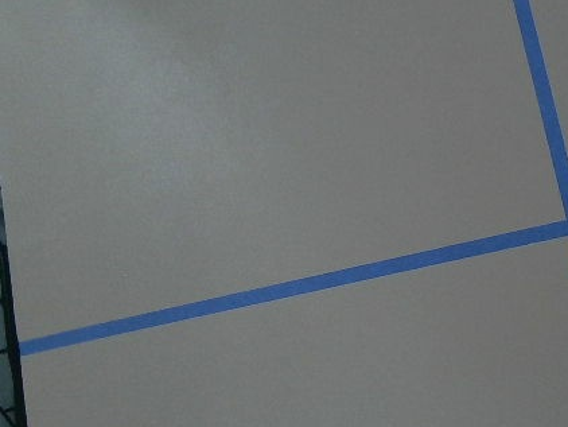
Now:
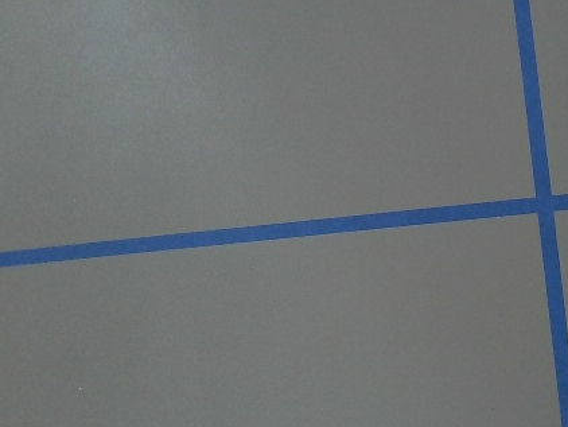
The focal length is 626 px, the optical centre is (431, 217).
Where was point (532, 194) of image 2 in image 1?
[562, 217]
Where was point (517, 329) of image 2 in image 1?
[564, 353]
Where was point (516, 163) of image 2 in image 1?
[542, 189]
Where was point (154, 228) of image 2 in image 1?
[202, 293]
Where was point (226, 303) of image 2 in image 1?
[278, 358]
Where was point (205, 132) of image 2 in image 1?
[239, 195]
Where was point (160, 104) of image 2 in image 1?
[195, 173]
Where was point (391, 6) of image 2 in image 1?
[401, 51]
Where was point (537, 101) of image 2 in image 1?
[556, 125]
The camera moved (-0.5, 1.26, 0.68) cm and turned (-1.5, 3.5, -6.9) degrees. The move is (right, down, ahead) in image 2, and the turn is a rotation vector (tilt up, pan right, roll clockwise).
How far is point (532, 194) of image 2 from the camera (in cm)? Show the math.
Same point in image 1: (562, 217)
Lens distortion: small
With the camera's turn undone = (562, 217) rotated by (1.5, -3.5, 6.9) degrees = (523, 214)
Shift in y = 214 - 194 = 20 px
Pixels from centre = 214 - 217 = -3 px
Depth = (focal length · move down - pixels from centre · move ahead) / shift = (626 · 1.26 - (-3) · 0.68) / 20 = (788.76 - (-2.04)) / 20 = 790.8 / 20 = 39.5 cm
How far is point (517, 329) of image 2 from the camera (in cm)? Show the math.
Same point in image 1: (564, 353)
Lens distortion: small
With the camera's turn undone = (564, 353) rotated by (1.5, -3.5, 6.9) degrees = (508, 347)
Shift in y = 347 - 329 = 18 px
Pixels from centre = 347 - 217 = 130 px
Depth = (focal length · move down - pixels from centre · move ahead) / shift = (626 · 1.26 - 130 · 0.68) / 18 = (788.76 - 88.4) / 18 = 700.36 / 18 = 38.9 cm
